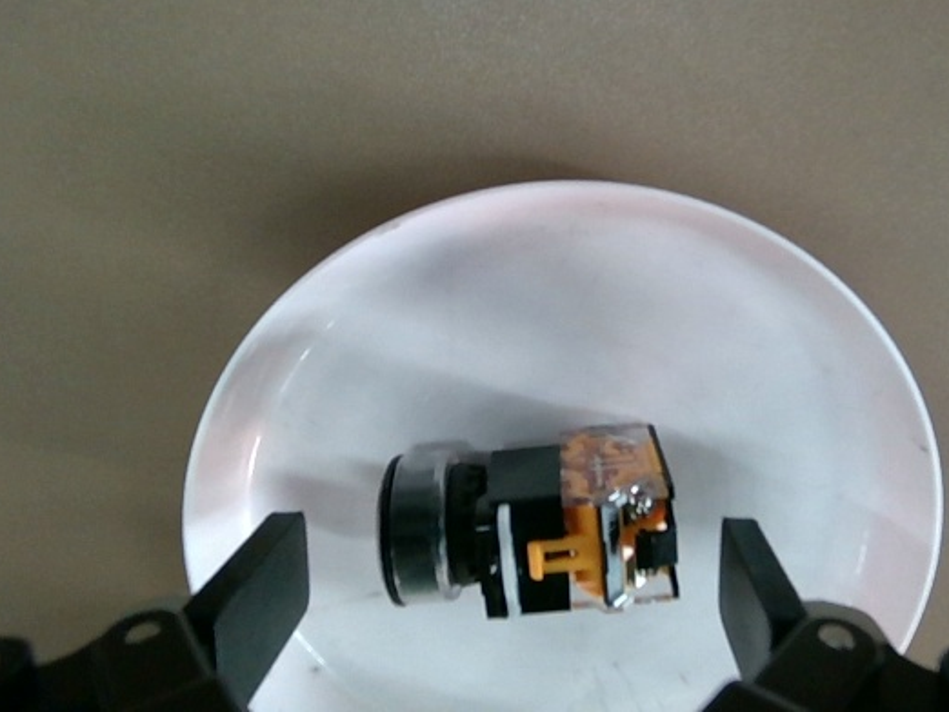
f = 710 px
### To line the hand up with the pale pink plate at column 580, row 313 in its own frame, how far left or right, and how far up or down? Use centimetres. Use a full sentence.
Aligning the claw with the pale pink plate at column 580, row 313 in the gripper frame takes 1.4 centimetres right and 5.0 centimetres up.

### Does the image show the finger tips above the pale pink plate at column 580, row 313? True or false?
False.

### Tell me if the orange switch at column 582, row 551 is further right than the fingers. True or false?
True

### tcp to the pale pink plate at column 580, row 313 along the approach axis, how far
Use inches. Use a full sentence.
The pale pink plate at column 580, row 313 lies ahead of the gripper tips, along the gripper axis, by 0.5 inches.

